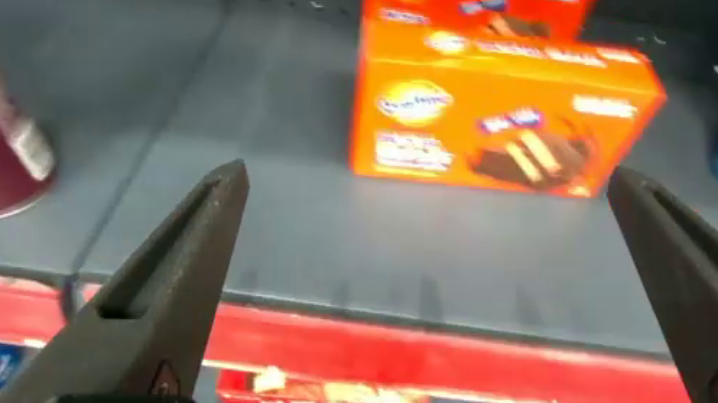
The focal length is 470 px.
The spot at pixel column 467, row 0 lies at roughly 39.7 cm from the camera.
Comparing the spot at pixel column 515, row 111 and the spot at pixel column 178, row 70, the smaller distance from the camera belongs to the spot at pixel column 515, row 111.
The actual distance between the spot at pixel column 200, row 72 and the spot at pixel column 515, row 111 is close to 26.5 cm.
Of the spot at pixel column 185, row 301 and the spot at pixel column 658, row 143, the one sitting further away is the spot at pixel column 658, row 143.
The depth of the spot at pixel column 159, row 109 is 38.1 cm.
